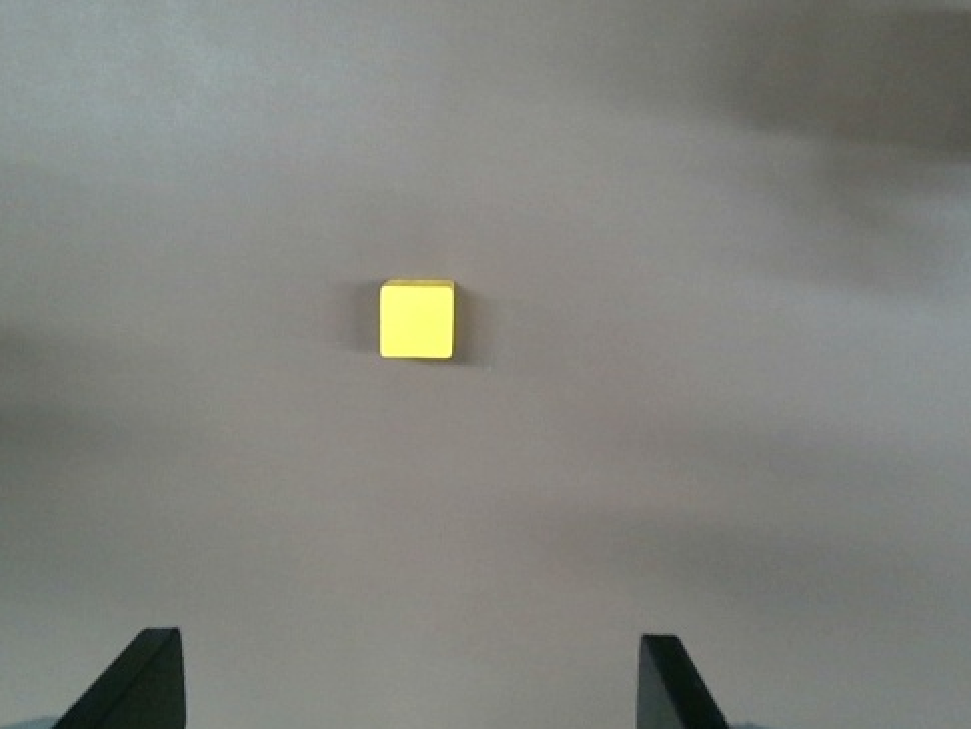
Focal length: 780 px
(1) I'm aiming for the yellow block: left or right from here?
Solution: Left
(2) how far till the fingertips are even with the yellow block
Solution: 37.4 centimetres
